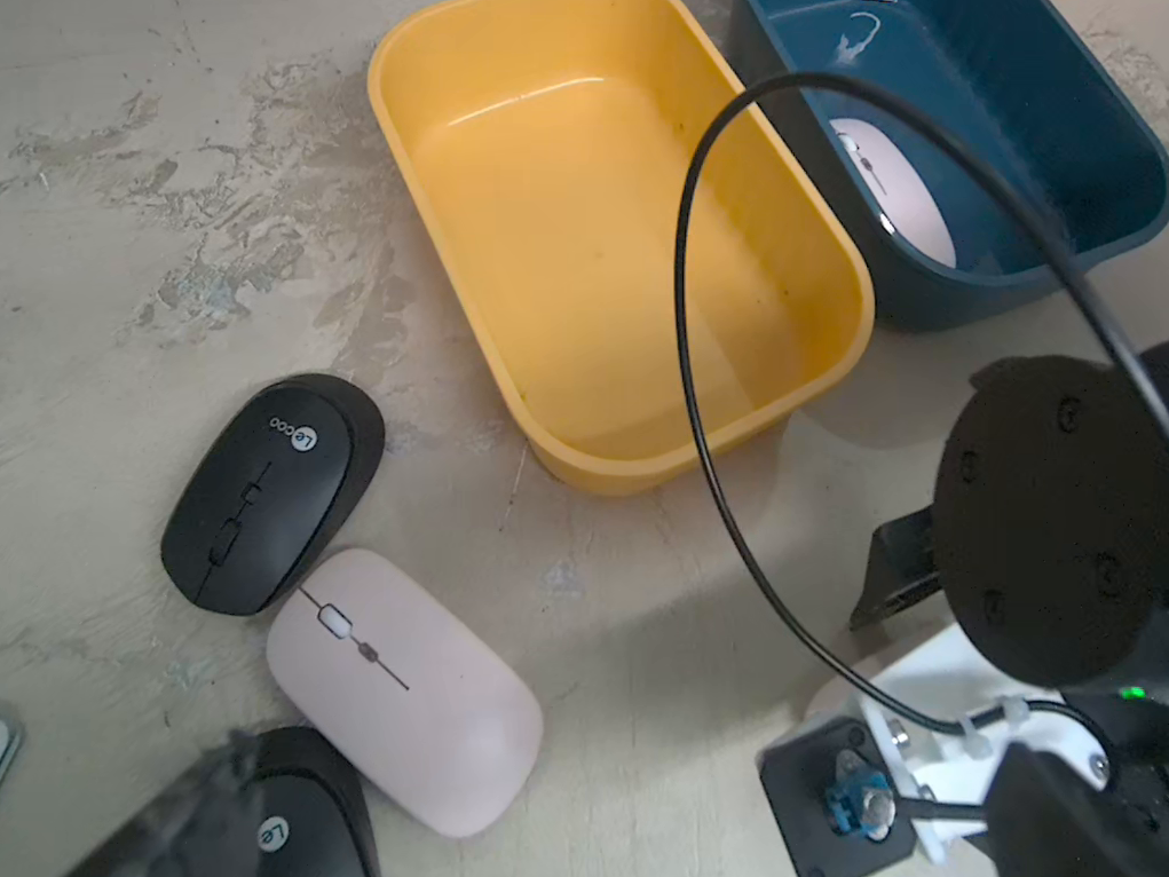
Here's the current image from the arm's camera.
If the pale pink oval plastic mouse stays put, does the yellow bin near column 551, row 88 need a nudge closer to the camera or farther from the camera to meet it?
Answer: Closer
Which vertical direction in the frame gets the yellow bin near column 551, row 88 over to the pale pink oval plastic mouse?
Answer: Down
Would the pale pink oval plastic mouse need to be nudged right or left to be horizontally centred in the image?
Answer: Right
